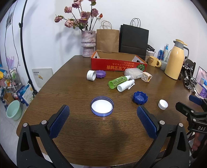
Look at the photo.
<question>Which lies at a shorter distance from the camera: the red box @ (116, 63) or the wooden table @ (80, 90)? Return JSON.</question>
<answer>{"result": "wooden table"}</answer>
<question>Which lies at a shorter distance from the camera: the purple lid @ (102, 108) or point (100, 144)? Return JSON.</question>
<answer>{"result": "point (100, 144)"}</answer>
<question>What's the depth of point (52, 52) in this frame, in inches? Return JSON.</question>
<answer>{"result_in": 28.4}</answer>
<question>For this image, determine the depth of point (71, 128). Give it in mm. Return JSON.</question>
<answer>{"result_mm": 161}</answer>
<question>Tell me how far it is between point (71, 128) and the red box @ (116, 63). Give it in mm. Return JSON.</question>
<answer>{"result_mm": 363}</answer>
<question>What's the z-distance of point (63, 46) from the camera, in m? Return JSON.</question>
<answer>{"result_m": 0.698}</answer>
